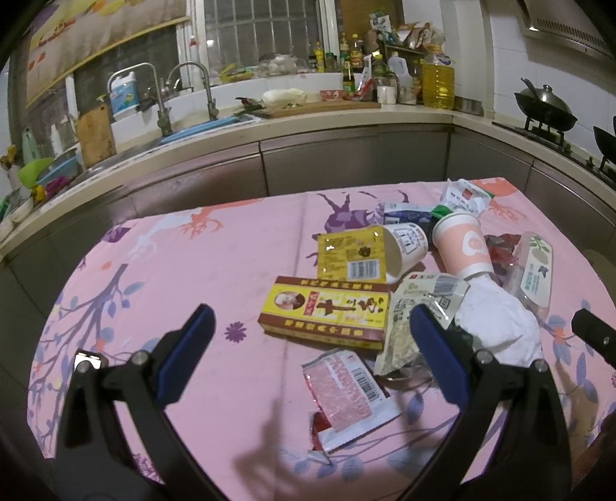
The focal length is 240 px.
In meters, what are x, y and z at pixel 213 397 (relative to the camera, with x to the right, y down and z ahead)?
(-0.093, 0.144, 0.176)

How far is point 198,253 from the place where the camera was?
1.144ft

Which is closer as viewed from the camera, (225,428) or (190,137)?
(225,428)

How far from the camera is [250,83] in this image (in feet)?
2.812

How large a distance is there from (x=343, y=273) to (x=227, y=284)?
0.148 meters

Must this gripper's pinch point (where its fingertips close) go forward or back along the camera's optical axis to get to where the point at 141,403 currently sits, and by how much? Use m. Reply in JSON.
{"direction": "back", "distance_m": 0.087}

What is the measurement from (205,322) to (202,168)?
0.544 meters

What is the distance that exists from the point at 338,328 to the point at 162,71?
1222 millimetres

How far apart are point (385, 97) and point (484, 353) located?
1.070m

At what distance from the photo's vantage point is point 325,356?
192mm

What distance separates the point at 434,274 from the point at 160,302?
34.0 cm

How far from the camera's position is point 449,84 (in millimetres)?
799

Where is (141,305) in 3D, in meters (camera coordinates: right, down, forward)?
(-0.241, 0.086, 0.265)

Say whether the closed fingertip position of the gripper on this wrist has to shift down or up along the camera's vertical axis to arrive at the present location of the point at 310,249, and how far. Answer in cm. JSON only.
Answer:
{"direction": "up", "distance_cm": 2.8}

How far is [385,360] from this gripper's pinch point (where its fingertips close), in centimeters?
9.8

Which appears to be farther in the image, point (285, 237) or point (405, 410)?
point (285, 237)

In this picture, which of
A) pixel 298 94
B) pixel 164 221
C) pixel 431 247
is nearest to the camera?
pixel 431 247

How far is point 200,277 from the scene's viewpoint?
0.305m

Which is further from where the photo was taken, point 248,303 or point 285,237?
point 285,237

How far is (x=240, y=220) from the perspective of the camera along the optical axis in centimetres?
41.3

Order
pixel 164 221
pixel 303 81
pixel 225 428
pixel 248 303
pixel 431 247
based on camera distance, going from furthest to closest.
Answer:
pixel 303 81 > pixel 164 221 > pixel 431 247 > pixel 248 303 > pixel 225 428

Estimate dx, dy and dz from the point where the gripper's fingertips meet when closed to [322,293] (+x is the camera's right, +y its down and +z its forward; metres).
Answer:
(0.010, 0.012, 0.092)

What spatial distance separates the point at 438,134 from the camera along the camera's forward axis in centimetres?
76.1

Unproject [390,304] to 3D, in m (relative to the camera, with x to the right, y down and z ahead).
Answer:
(0.073, 0.057, 0.210)

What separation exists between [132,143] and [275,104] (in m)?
0.666

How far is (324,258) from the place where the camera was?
27.2cm

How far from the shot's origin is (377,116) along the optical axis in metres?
0.629
